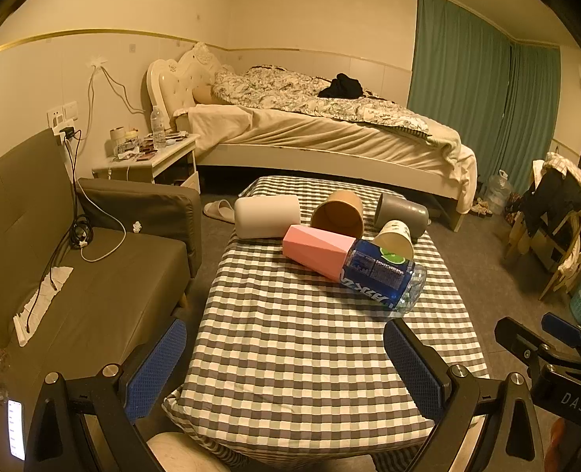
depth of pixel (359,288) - 30 cm
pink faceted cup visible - YES
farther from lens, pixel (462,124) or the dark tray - no dark tray visible
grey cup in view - YES
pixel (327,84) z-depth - 167 cm
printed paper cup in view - YES
